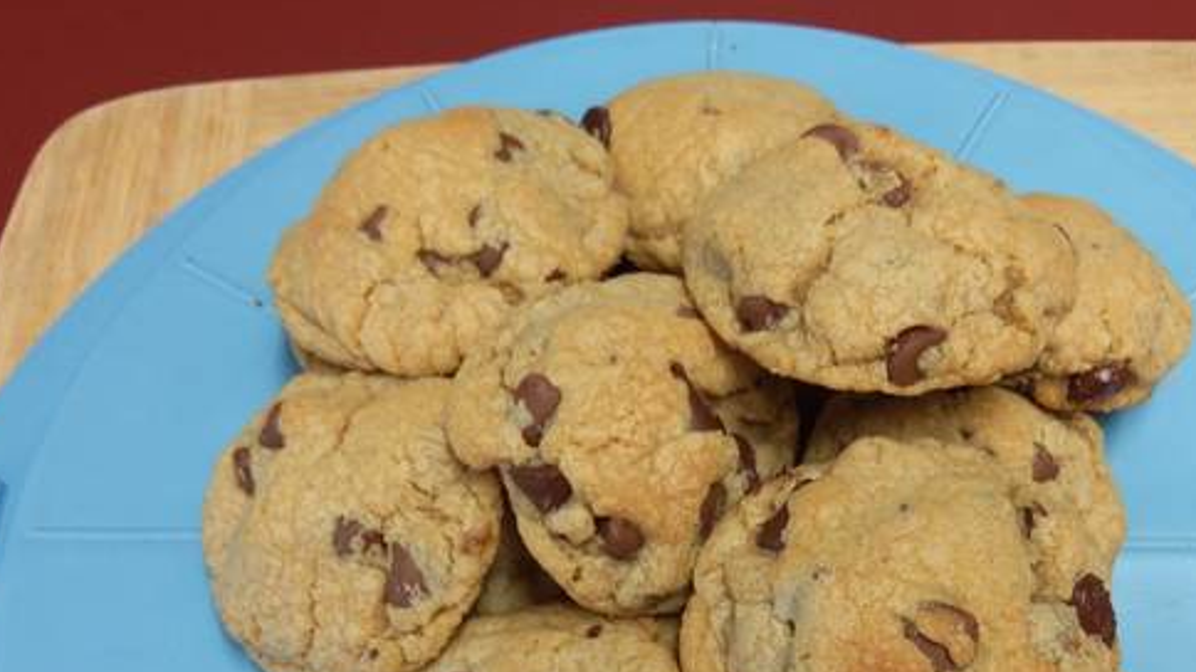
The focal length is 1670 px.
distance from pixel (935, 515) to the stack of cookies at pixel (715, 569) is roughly 4 cm
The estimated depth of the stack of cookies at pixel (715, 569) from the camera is 29 cm.
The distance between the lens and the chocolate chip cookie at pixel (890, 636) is 27 cm.
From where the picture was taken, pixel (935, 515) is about 28 cm away.
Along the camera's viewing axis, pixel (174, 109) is 49 cm out.
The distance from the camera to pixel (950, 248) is 29 cm.
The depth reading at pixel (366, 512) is 31 cm.
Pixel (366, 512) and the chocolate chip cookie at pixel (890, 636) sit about 10 cm from each other.
